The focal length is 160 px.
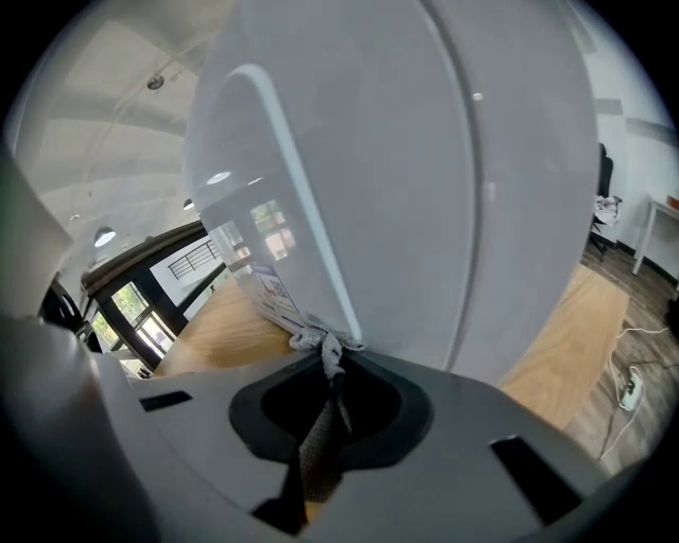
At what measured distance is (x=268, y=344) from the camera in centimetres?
21.0

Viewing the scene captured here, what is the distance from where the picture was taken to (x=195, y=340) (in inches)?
10.27

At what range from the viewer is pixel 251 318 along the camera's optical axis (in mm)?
277

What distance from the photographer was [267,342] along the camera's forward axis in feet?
0.704

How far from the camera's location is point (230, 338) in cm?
24.0

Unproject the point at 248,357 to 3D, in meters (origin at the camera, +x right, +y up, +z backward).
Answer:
(-0.130, -0.126, -0.196)

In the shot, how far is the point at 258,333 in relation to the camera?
9.29 inches

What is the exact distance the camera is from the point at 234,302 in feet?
1.168

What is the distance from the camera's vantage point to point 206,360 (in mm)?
206

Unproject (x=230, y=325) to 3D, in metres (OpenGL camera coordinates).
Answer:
(-0.217, -0.109, -0.277)

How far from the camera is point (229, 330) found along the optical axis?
263 millimetres
